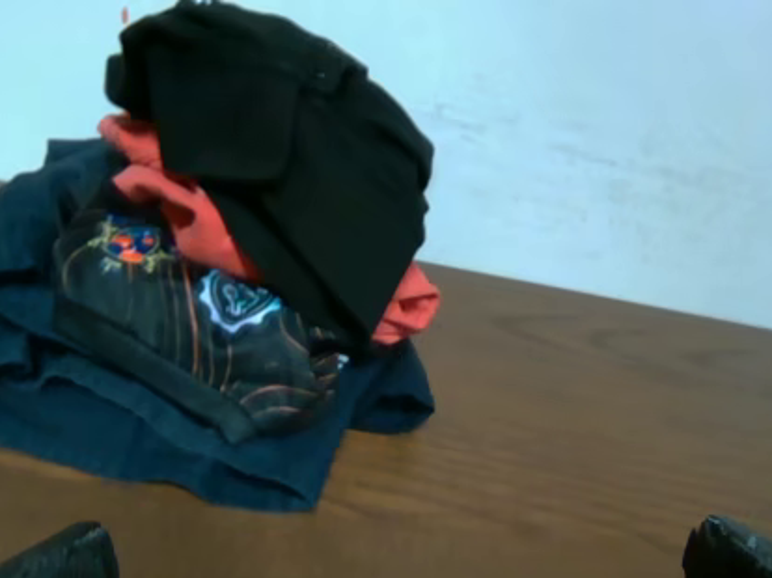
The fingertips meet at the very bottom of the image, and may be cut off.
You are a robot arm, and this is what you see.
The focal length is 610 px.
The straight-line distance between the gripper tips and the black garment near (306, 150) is 256 millimeters.
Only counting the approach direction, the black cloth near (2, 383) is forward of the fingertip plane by 193 millimeters.
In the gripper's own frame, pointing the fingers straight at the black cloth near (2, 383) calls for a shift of 205 millimeters to the left and 84 millimeters down.
